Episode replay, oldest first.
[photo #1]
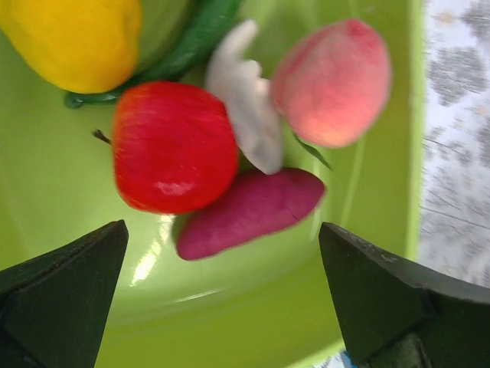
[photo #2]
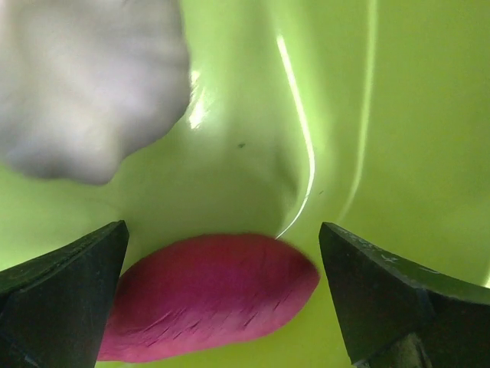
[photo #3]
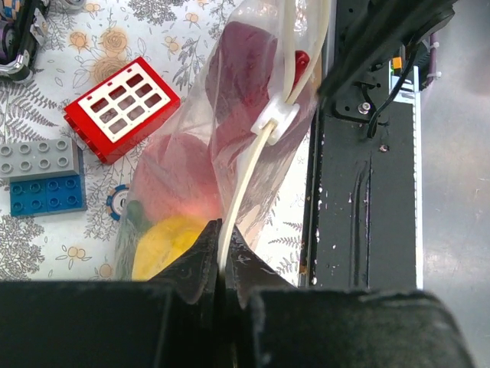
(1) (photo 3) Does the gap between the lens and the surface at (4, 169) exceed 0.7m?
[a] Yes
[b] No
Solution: b
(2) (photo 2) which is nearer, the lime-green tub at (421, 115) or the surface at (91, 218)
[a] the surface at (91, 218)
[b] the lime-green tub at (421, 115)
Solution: b
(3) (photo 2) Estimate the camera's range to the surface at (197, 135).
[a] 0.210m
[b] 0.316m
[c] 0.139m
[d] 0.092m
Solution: c
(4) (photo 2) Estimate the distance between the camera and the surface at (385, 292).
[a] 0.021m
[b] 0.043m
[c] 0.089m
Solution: c
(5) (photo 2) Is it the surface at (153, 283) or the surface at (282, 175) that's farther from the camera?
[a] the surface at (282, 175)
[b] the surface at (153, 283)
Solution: a
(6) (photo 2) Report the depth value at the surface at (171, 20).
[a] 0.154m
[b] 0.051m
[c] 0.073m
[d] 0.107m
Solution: d
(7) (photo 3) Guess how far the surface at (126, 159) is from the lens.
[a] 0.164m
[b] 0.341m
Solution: b
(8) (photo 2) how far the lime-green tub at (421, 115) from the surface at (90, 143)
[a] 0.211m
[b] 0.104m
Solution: b
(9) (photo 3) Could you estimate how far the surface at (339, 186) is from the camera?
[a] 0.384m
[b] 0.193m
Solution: a
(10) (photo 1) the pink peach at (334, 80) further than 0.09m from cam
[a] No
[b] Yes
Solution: b
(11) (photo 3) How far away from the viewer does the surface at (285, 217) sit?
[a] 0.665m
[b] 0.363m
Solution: b
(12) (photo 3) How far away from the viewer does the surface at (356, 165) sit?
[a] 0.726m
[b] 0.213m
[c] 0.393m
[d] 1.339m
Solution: c
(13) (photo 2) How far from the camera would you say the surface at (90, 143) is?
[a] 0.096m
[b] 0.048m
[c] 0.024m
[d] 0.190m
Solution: a
